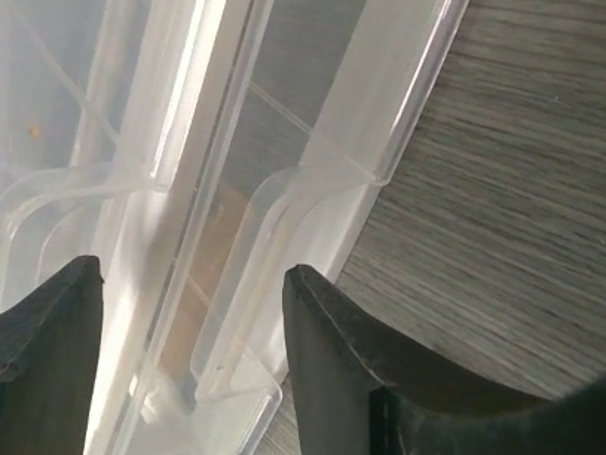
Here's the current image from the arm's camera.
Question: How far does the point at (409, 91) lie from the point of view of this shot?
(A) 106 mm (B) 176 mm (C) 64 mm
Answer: (B)

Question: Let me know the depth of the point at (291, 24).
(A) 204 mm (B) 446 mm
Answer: (A)

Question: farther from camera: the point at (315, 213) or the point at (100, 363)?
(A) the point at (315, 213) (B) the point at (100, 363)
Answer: (A)

